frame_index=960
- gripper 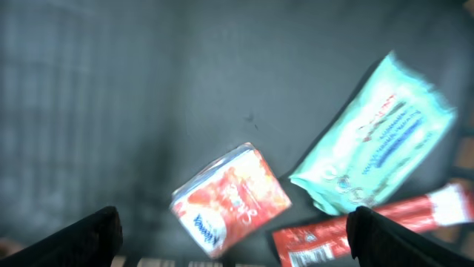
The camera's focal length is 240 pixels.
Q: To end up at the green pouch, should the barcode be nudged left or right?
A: Right
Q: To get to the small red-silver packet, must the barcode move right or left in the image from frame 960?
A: Left
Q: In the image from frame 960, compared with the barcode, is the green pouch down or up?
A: Up
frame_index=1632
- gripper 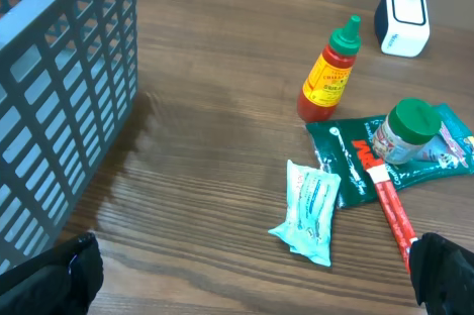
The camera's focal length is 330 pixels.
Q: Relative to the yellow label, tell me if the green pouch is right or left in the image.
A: Right
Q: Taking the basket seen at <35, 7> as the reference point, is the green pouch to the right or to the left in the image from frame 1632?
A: Right
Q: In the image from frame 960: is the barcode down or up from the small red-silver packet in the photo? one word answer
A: Down
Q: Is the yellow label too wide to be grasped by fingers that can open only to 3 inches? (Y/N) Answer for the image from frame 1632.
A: N
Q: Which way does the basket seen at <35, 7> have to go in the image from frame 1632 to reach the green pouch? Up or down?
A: Down
